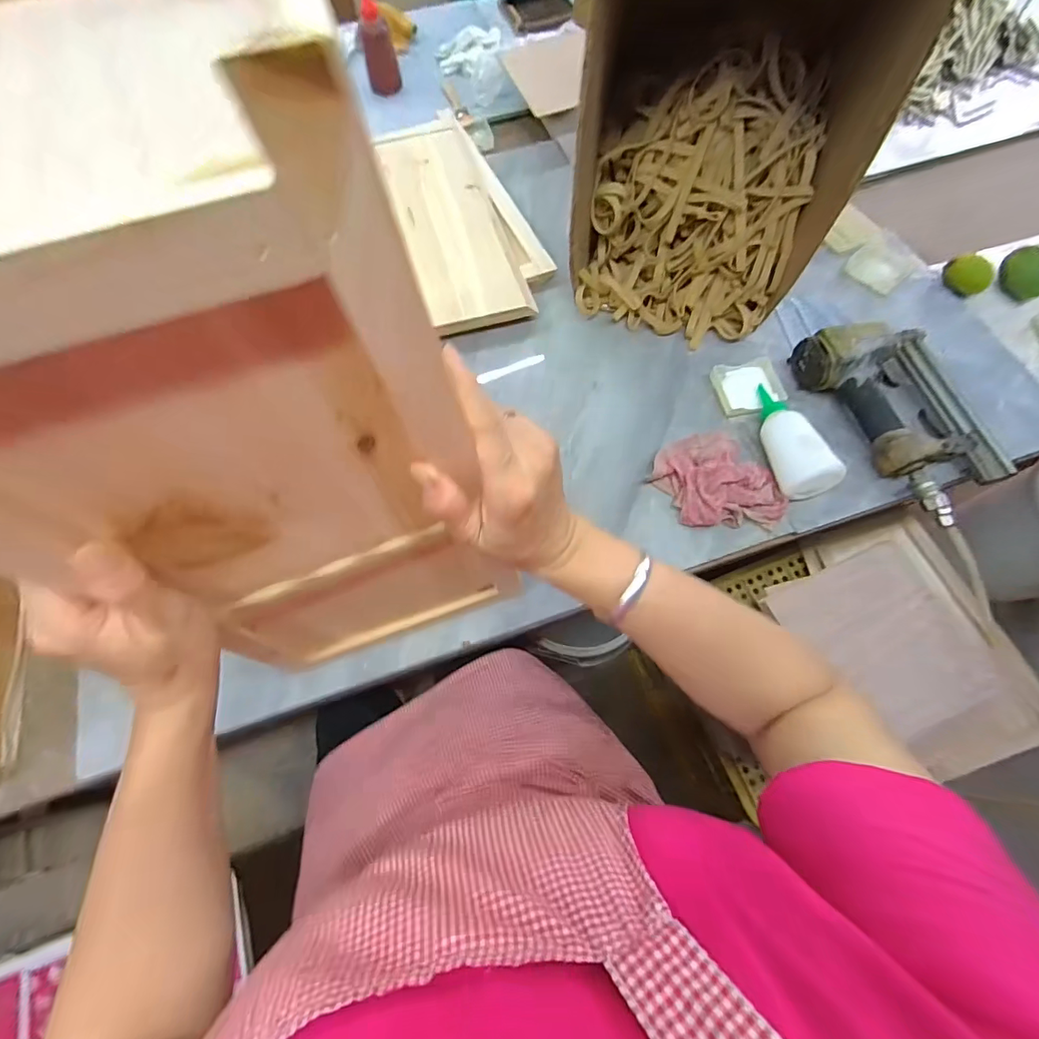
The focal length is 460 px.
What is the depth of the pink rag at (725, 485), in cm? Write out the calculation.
Opposite edges: (646, 482), (776, 482)
Physical size ≈ 15.2 cm
Size in the image = 776 - 646 = 130 px
Distance = focal length * physical size / size in the image = 460 * 15.2 / 130 = 53.8 cm
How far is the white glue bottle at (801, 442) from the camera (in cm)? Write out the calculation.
Opposite edges: (758, 386), (837, 485)
Physical size ≈ 14.9 cm
Size in the image = sqrt((837 - 758)^2 + (485 - 386)^2) = 127 px
Distance = focal length * physical size / size in the image = 460 * 14.9 / 127 = 54.0 cm
